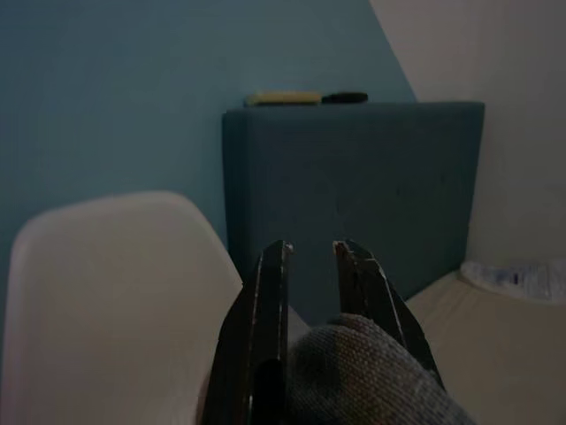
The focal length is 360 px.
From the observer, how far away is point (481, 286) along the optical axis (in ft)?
3.382

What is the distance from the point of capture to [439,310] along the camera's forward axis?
924 millimetres

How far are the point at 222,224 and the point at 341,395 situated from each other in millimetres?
600

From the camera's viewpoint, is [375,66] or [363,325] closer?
[363,325]

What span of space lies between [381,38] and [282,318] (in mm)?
910

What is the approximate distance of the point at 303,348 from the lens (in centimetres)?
7.3

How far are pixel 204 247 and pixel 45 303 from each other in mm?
230

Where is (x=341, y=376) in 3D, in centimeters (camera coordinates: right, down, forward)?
(1.0, 2.9, 6.3)

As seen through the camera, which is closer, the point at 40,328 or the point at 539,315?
the point at 40,328

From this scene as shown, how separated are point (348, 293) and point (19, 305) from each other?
19.05 inches

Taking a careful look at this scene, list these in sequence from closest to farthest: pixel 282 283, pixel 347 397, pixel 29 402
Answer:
pixel 347 397, pixel 282 283, pixel 29 402

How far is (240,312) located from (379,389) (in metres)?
0.034

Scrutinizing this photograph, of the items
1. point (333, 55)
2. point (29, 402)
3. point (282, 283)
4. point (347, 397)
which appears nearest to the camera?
point (347, 397)

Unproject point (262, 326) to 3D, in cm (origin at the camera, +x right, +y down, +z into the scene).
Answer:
(-0.5, 2.4, 7.5)

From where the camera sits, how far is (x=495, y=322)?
2.809 feet

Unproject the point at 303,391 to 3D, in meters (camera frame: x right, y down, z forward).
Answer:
(0.003, 0.033, 0.066)

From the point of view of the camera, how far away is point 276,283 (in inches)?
3.42

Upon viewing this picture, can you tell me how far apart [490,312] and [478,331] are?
0.353ft

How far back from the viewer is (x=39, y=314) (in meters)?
0.441

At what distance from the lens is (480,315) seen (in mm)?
888

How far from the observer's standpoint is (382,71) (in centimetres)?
86.1

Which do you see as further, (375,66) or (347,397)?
(375,66)

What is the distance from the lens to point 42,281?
443 mm
